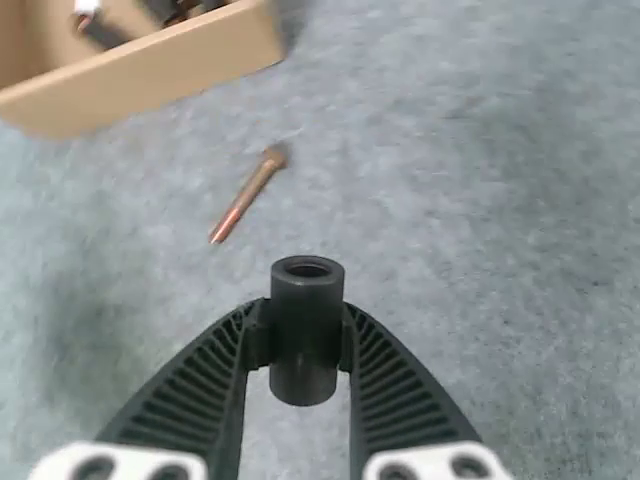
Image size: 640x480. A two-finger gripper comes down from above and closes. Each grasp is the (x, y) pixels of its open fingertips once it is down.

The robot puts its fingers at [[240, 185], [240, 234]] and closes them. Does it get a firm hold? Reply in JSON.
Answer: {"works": false, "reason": "slips"}

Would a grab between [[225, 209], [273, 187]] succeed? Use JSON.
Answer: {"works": false, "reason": "slips"}

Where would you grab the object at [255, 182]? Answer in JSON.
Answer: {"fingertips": [[231, 185], [266, 211]]}

